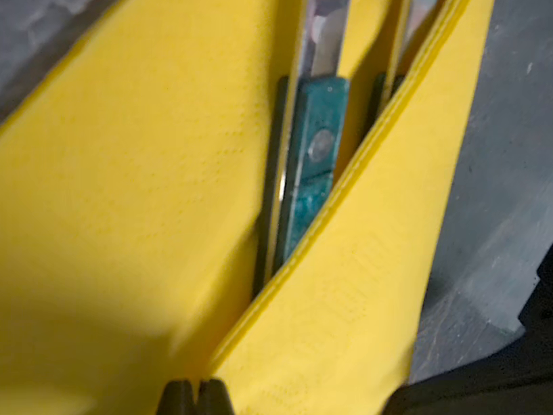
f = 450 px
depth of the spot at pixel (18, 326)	6.6cm
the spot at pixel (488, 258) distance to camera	26.7cm
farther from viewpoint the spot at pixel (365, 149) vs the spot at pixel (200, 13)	The spot at pixel (365, 149)
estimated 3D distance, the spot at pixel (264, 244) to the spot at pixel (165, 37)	4.8cm
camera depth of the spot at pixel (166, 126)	7.1cm
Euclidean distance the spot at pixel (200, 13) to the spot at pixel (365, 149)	5.2cm
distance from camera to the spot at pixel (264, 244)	9.9cm
